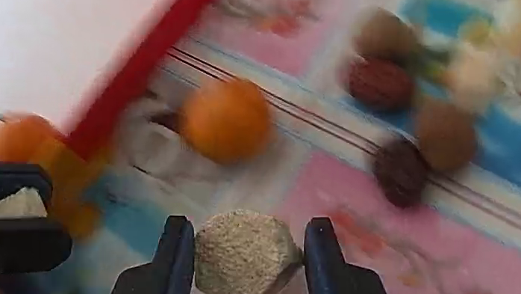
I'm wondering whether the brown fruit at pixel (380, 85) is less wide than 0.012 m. Nope
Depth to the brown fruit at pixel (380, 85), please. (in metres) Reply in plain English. Around 0.164 m.
